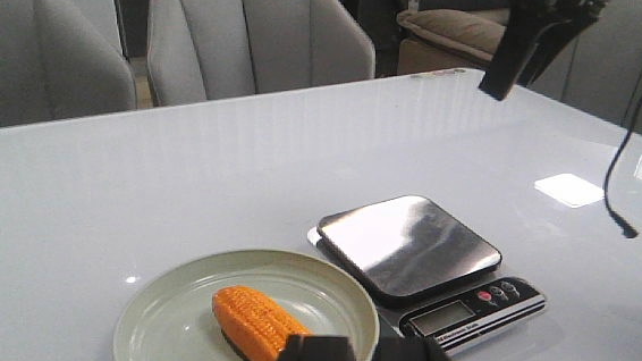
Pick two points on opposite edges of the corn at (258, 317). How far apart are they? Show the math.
True size ≈ 4.4 cm
Edge pixels: (233, 344), (274, 301)
Apparent size = √((274 − 233)² + (344 − 301)²) = 59 px
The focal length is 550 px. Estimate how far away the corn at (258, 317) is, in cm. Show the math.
Distance = focal length × true size ÷ apparent size = 550 × 4.4 ÷ 59 = 41.0 cm
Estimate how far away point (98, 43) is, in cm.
98.3
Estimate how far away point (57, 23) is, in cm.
96.9
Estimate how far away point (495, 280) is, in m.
0.506
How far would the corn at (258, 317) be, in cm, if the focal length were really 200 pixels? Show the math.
Distance = focal length × true size ÷ apparent size = 200 × 4.4 ÷ 59 = 14.9 cm
